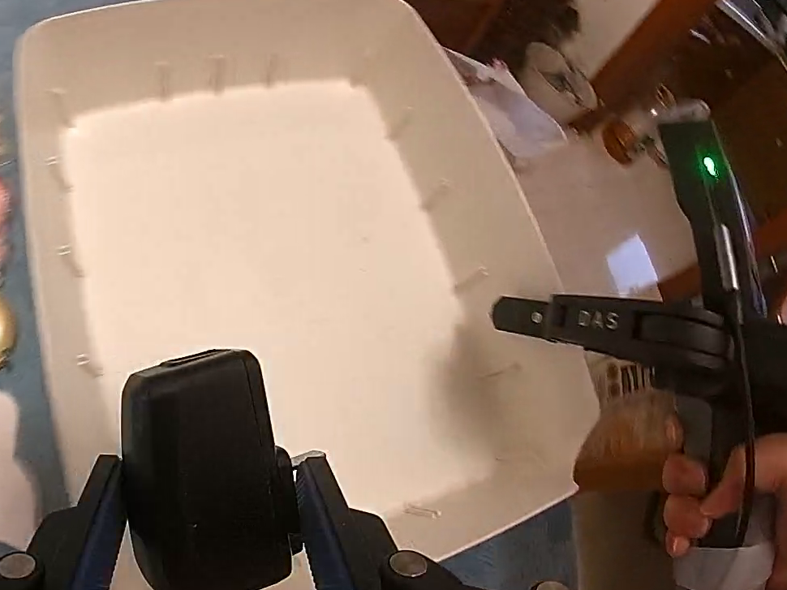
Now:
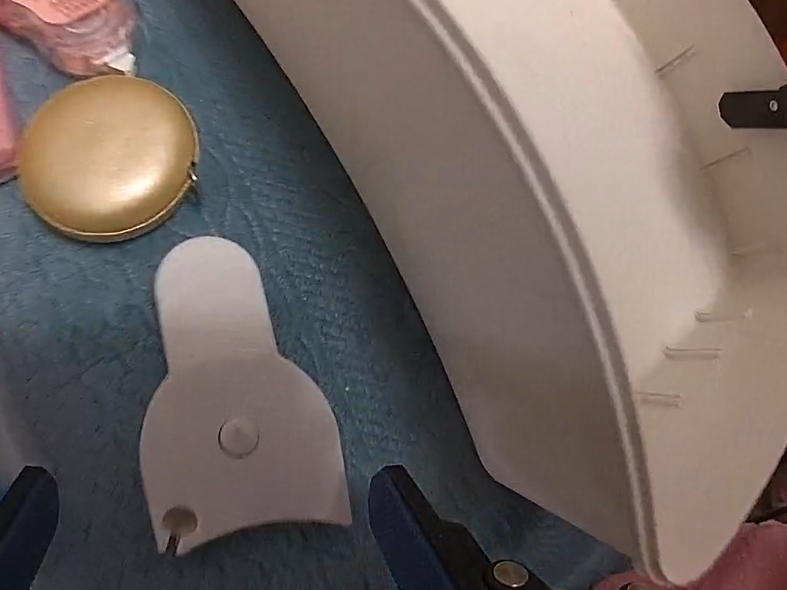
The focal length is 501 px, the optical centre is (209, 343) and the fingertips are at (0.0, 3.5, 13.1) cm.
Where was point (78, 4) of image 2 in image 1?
out of view
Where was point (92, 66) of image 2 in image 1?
out of view
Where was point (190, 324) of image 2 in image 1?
out of view
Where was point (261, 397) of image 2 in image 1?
out of view
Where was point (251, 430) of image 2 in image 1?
out of view
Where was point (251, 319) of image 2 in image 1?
[5, 440]
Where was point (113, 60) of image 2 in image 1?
out of view
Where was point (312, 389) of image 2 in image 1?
[23, 480]
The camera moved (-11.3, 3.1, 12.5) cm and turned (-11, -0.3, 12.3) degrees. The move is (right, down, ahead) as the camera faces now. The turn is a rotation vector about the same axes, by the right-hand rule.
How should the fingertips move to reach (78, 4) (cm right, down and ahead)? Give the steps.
Same point in image 1: out of view, so can't triangulate
Depth by eye ≈ 14.4 cm
Right of the camera ≈ -4.7 cm
Down from the camera ≈ -12.1 cm
From the fingertips = (right, down, depth) - fingertips = (-4.7, -12.1, 14.4) - (0.0, 3.5, 13.1) = (-4.7, -15.6, 1.3) cm
Between the fingers? no
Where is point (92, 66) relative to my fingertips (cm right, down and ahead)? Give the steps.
Same point in image 1: out of view, so can't triangulate
Depth by eye ≈ 15.2 cm
Right of the camera ≈ -4.1 cm
Down from the camera ≈ -9.6 cm
From the fingertips = (right, down, depth) - fingertips = (-4.1, -9.6, 15.2) - (0.0, 3.5, 13.1) = (-4.1, -13.1, 2.1) cm
Between the fingers? no
